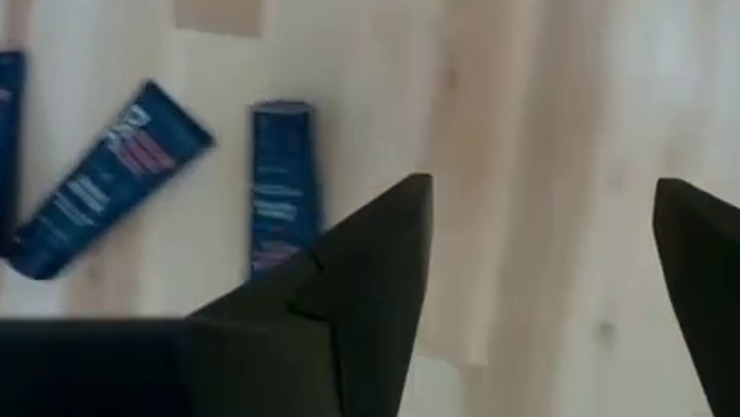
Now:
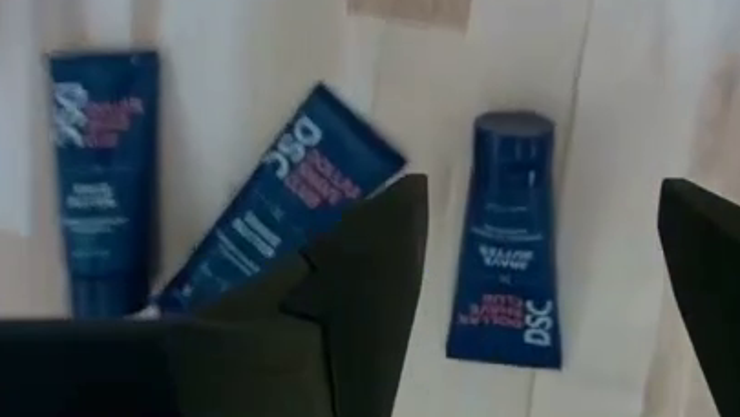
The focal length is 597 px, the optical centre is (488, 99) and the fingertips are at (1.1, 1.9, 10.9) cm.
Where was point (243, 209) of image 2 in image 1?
[80, 174]
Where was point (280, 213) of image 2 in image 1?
[110, 177]
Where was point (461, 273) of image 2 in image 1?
[251, 225]
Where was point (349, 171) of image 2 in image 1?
[167, 145]
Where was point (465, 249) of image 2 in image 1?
[250, 204]
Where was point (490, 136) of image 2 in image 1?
[261, 116]
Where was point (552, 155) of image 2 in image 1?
[313, 132]
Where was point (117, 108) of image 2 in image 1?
out of view
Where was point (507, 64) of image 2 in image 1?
[288, 65]
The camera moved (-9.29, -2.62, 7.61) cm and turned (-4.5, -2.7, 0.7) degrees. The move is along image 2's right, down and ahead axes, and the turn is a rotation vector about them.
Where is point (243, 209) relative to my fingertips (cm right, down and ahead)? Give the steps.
In image 1: (80, 174)
Lens distortion: small
Corrected for the turn = (80, 174) rotated by (4.5, 2.7, -0.7) degrees = (123, 130)
Shift in x = 123 - 243 = -120 px
Pixels from centre = 123 - 488 = -365 px
Depth = (focal length · move right - pixels from centre · move ahead) / shift = (597 · (-9.29) - (-365) · 7.61) / (-120) = (-5546.13 - (-2777.65)) / (-120) = -2768.48 / (-120) = 23.1 cm
Right of the camera = (x - centre x) · depth / focal length = (243 - 488) · 23.1 / 597 = -9.5 cm
Down from the camera = (y - centre y) · depth / focal length = (209 - 99) · 23.1 / 597 = 4.3 cm
Offset = (right, down, depth) - fingertips = (-9.5, 4.3, 23.1) - (1.1, 1.9, 10.9) = (-10.6, 2.4, 12.2) cm
Between the fingers? no
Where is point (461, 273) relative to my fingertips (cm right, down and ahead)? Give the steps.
In image 1: (251, 225)
Lens distortion: small
Corrected for the turn = (251, 225) rotated by (4.5, 2.7, -0.7) degrees = (287, 178)
Shift in x = 287 - 461 = -174 px
Pixels from centre = 287 - 488 = -201 px
Depth = (focal length · move right - pixels from centre · move ahead) / shift = (597 · (-9.29) - (-201) · 7.61) / (-174) = (-5546.13 - (-1529.61)) / (-174) = -4016.52 / (-174) = 23.1 cm
Right of the camera = (x - centre x) · depth / focal length = (461 - 488) · 23.1 / 597 = -1.0 cm
Down from the camera = (y - centre y) · depth / focal length = (273 - 99) · 23.1 / 597 = 6.7 cm
Offset = (right, down, depth) - fingertips = (-1.0, 6.7, 23.1) - (1.1, 1.9, 10.9) = (-2.1, 4.8, 12.2) cm
Between the fingers? no
